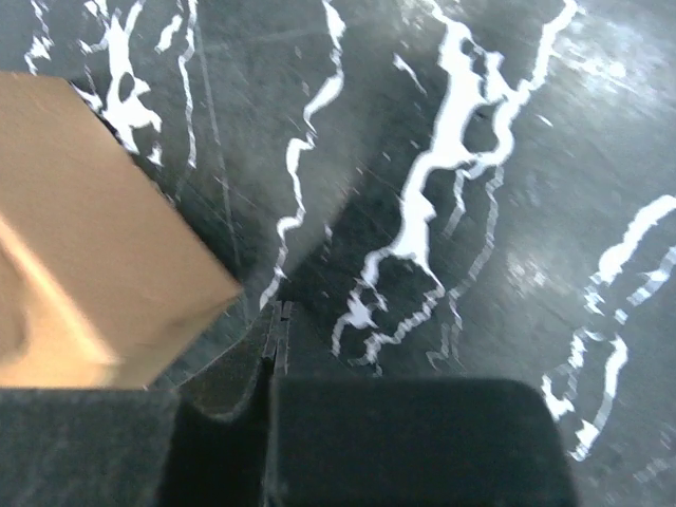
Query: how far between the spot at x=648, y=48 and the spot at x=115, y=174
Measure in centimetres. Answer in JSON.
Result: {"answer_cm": 14.1}
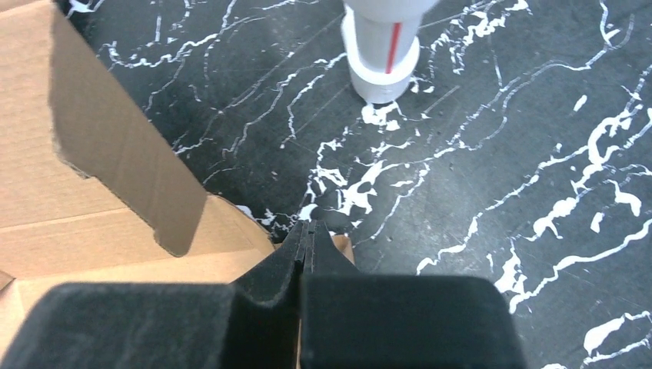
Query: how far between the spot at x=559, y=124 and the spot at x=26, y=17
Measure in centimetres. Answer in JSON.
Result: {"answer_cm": 24.2}
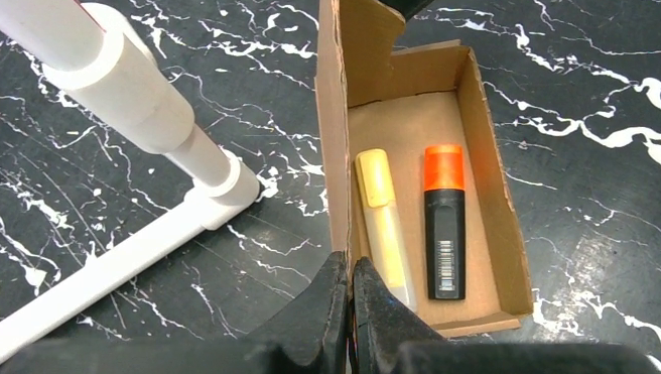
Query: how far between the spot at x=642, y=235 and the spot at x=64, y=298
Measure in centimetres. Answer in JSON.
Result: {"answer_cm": 40.0}
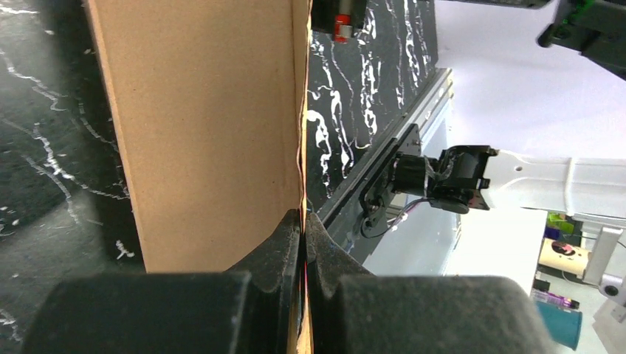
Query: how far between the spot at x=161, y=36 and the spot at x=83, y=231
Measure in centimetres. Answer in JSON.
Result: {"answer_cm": 12.5}
